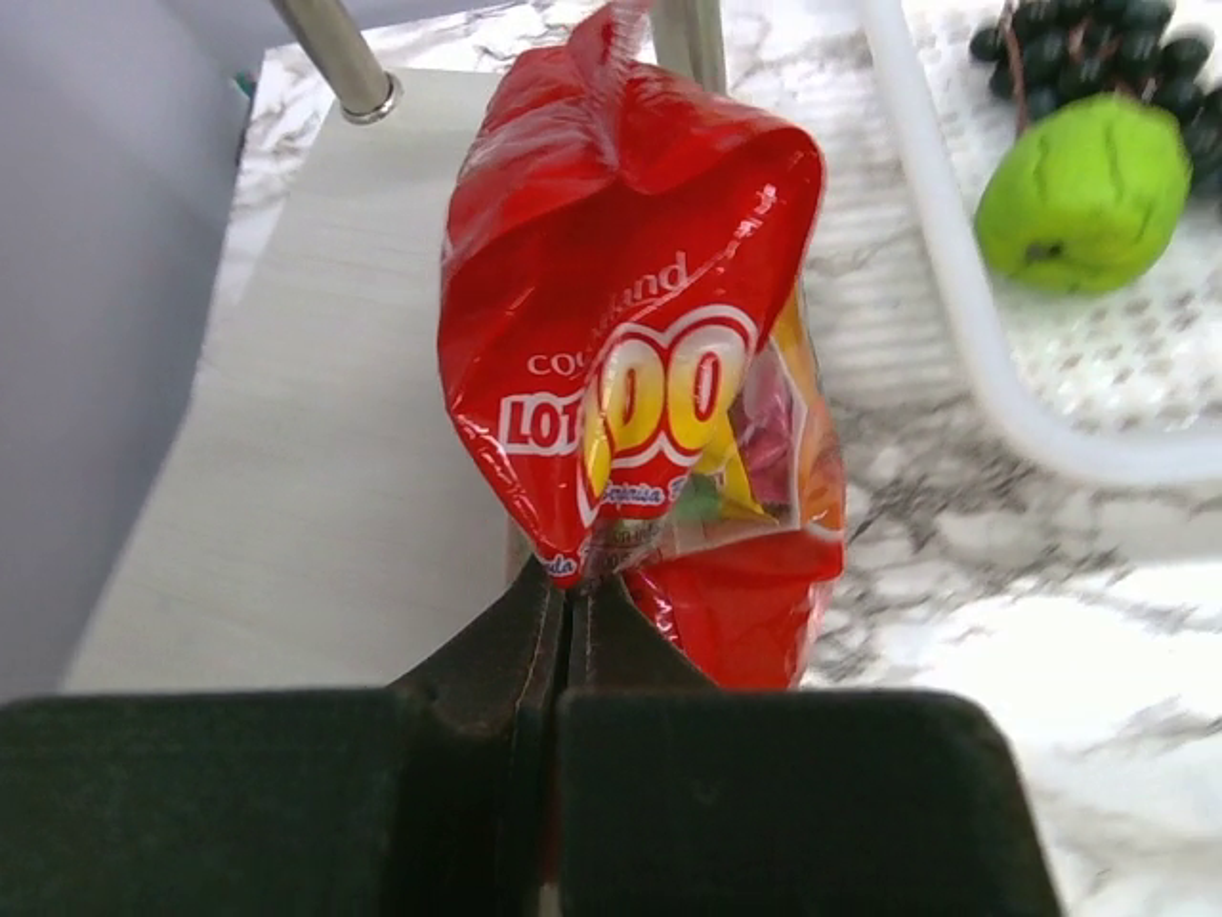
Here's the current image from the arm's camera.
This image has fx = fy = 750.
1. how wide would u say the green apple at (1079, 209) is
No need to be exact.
6 cm
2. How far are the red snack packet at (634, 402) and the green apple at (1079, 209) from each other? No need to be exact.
24 cm
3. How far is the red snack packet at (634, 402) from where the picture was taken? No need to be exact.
10 cm
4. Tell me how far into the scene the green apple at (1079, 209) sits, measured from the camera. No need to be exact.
26 cm
